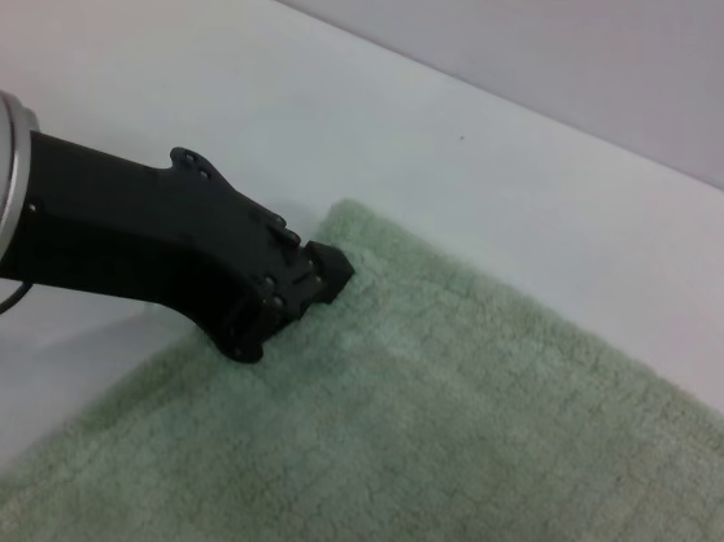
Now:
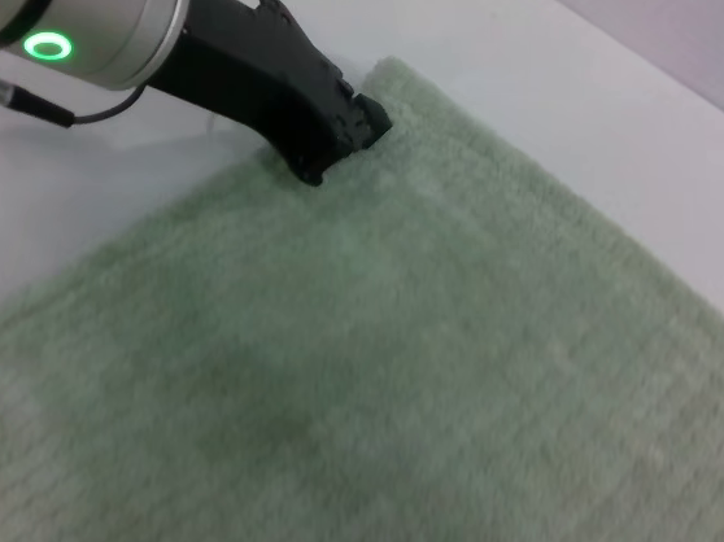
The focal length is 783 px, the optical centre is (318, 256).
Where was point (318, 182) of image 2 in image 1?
[257, 357]
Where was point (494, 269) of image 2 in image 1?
[495, 442]
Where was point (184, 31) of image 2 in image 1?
[32, 208]
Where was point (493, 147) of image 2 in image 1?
[476, 286]
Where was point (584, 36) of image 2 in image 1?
[571, 145]
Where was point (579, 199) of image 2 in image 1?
[590, 337]
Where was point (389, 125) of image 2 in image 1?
[350, 274]
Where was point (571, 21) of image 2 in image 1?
[554, 130]
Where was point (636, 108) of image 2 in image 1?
[645, 216]
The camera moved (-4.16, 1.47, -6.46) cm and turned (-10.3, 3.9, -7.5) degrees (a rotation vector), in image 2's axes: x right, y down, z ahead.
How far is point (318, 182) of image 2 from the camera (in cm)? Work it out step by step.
In image 1: (257, 357)
Lens distortion: small
With the camera's turn undone = (257, 357) rotated by (10.3, -3.9, 7.5) degrees = (200, 204)
Parallax in x = 200 - 318 = -118 px
Pixels from centre = 200 - 318 = -118 px
Depth = (focal length · move right - pixels from centre · move ahead) / parallax = (783 · (-4.16) - (-118) · (-6.46)) / (-118) = (-3257.28 - 762.28) / (-118) = -4019.56 / (-118) = 34.1 cm
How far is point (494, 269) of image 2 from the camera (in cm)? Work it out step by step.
In image 1: (495, 442)
Lens distortion: small
With the camera's turn undone = (495, 442) rotated by (10.3, -3.9, 7.5) degrees = (420, 314)
Parallax in x = 420 - 494 = -74 px
Pixels from centre = 420 - 318 = 102 px
Depth = (focal length · move right - pixels from centre · move ahead) / parallax = (783 · (-4.16) - 102 · (-6.46)) / (-74) = (-3257.28 - (-658.92)) / (-74) = -2598.36 / (-74) = 35.1 cm
